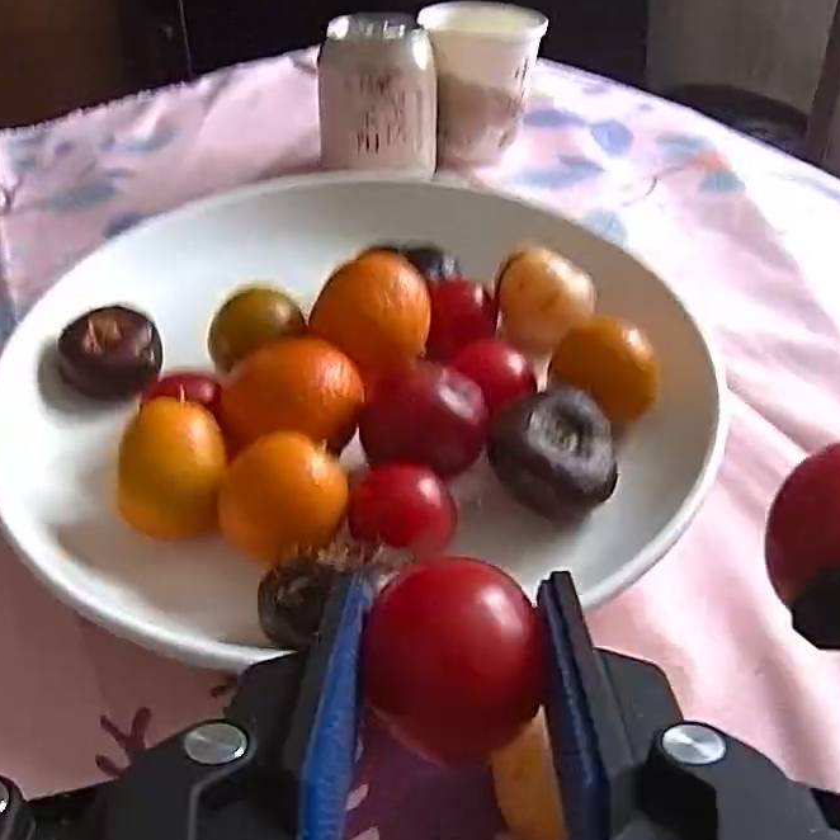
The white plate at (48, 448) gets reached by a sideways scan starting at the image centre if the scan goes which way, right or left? Left
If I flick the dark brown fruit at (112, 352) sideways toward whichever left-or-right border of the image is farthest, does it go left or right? Right
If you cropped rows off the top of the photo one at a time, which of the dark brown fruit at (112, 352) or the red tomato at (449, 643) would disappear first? The dark brown fruit
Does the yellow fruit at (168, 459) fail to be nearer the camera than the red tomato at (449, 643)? Yes
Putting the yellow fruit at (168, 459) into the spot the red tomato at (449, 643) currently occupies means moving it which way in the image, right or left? Right
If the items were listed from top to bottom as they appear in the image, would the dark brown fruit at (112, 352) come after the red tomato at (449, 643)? No
